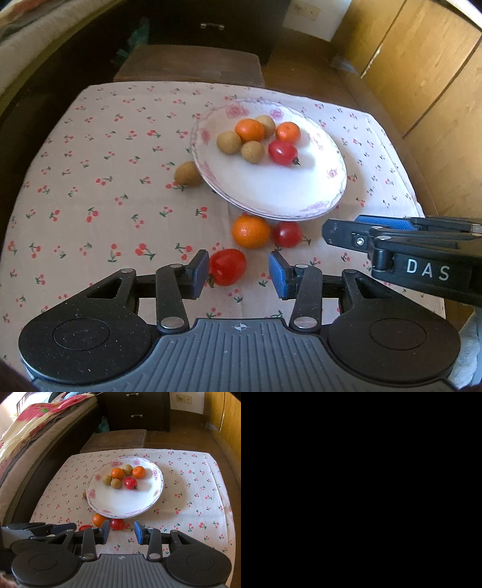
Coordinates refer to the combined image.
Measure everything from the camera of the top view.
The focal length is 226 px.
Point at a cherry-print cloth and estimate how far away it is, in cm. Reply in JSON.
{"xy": [105, 181], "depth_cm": 21.0}
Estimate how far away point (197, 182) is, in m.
0.224
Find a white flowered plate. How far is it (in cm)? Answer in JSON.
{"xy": [289, 199], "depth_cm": 24.4}
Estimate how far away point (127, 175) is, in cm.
22.2
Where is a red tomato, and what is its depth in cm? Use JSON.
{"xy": [282, 152], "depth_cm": 25.0}
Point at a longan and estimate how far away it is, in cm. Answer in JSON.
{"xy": [188, 174], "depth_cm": 21.6}
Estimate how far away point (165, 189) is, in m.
0.224
